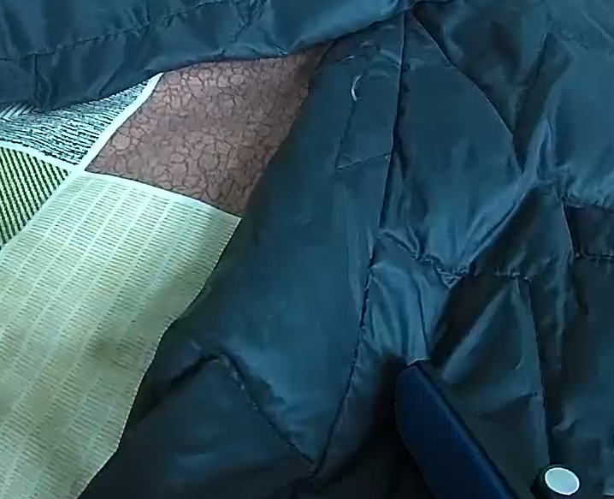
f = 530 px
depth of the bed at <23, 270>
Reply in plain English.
11.7 centimetres from the camera.
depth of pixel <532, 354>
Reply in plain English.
11.5 centimetres from the camera.
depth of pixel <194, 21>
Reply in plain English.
17.1 centimetres from the camera.
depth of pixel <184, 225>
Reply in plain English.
13.1 centimetres from the camera.
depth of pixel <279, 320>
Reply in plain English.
10.1 centimetres from the camera.
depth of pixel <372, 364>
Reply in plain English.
10.9 centimetres from the camera.
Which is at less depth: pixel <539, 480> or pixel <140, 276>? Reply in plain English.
Pixel <539, 480>, by the look of it.
